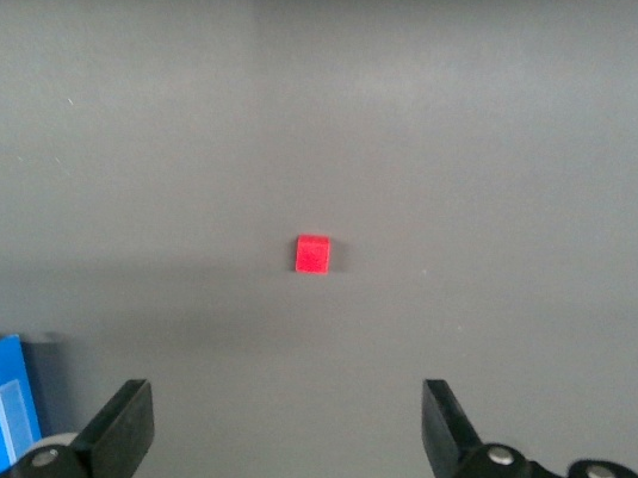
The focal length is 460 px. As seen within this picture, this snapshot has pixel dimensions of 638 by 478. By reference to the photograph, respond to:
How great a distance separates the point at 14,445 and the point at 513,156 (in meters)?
0.668

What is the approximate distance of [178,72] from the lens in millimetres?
508

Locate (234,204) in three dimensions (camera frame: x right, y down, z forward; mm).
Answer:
(-99, -41, 540)

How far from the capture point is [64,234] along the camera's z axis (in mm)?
546

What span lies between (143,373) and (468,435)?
55.2 centimetres

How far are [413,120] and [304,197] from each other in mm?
150

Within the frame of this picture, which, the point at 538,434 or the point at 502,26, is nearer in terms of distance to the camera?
the point at 502,26

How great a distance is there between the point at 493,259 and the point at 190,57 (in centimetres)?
42.0

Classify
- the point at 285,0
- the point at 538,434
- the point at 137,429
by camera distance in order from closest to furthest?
the point at 137,429 < the point at 285,0 < the point at 538,434

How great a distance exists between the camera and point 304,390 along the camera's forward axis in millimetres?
592

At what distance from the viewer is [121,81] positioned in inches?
20.06

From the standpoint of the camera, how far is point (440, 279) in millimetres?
561

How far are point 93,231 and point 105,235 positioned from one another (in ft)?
0.049

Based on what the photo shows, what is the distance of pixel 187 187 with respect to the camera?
0.536m

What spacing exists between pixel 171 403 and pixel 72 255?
0.741 feet

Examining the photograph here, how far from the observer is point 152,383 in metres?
0.589

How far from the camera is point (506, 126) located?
1.714 feet

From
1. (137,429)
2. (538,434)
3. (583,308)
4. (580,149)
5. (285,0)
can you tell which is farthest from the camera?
(538,434)

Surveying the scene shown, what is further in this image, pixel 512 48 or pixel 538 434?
pixel 538 434

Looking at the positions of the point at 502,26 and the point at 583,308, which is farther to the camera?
the point at 583,308

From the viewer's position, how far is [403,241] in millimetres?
551

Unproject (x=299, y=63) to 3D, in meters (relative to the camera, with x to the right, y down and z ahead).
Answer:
(-0.021, -0.194, 0.507)

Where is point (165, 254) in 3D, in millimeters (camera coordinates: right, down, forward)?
(-186, 19, 553)
